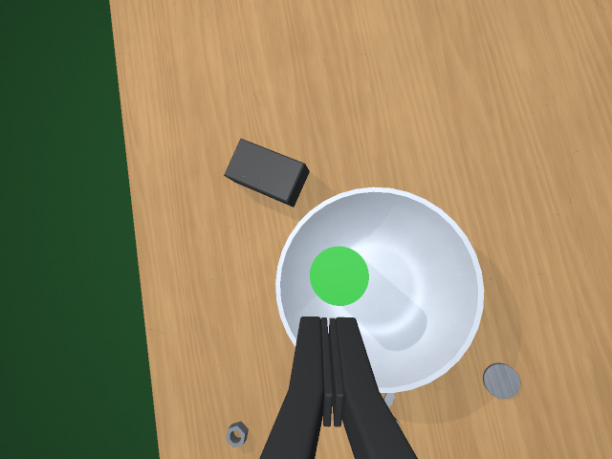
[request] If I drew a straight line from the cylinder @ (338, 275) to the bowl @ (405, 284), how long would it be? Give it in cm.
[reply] 5.8 centimetres
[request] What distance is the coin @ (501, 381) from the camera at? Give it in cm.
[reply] 18.7 centimetres
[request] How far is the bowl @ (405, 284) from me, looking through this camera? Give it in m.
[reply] 0.201 metres
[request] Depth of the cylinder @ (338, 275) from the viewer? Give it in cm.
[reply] 17.0 centimetres
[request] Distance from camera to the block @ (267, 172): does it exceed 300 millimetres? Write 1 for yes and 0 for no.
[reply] 0
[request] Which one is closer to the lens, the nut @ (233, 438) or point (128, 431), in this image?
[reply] the nut @ (233, 438)
